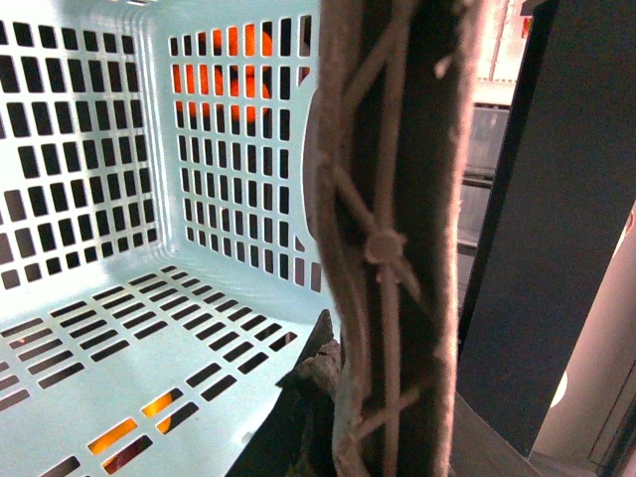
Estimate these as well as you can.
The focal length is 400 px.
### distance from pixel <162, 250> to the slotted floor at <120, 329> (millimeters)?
102 millimeters.

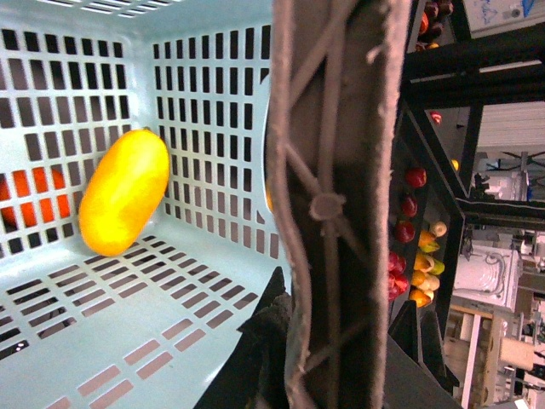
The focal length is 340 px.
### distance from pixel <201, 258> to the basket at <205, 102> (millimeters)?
144 millimeters.

